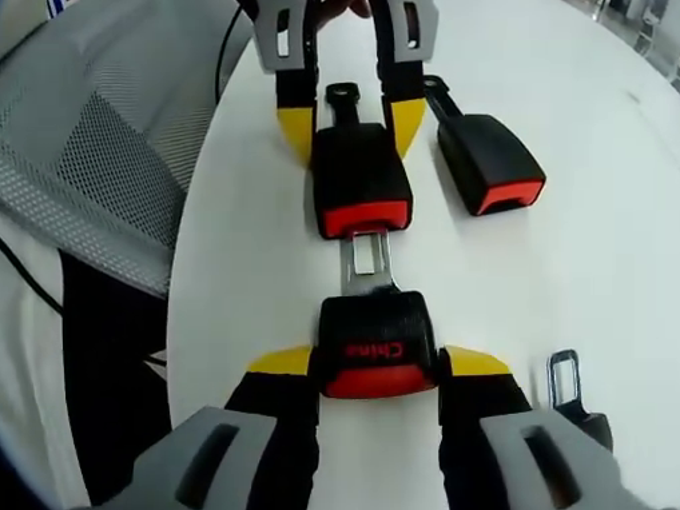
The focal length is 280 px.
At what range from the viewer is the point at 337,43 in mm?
267

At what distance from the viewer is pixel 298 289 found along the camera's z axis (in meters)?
0.15

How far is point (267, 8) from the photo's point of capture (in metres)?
0.09

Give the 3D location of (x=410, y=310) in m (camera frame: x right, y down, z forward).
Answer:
(0.031, 0.025, 0.120)

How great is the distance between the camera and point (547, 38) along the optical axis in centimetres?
26.5

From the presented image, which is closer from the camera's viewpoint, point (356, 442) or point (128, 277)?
point (356, 442)

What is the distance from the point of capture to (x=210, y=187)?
7.33 inches

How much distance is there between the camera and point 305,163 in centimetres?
18.7

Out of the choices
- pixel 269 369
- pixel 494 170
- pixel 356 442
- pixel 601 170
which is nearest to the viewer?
pixel 269 369

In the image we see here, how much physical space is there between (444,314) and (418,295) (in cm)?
2.4

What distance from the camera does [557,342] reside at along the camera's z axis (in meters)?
0.12

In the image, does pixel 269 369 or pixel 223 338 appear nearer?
pixel 269 369

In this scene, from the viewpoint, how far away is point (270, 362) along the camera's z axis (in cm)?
9.7

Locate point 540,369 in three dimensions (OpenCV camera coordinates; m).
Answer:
(0.106, 0.065, 0.116)

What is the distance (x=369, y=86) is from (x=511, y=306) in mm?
213

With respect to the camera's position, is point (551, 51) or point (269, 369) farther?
point (551, 51)

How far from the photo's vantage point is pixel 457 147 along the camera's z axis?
153 mm

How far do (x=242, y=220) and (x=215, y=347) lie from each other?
0.08 meters

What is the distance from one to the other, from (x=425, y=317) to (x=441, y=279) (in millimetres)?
35

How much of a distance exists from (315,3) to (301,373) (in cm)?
16.6

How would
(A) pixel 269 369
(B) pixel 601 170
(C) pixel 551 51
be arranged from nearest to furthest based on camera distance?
(A) pixel 269 369, (B) pixel 601 170, (C) pixel 551 51

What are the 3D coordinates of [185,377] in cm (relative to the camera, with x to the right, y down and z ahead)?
(-8.7, 6.9, 13.0)

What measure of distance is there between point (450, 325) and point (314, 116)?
0.450ft
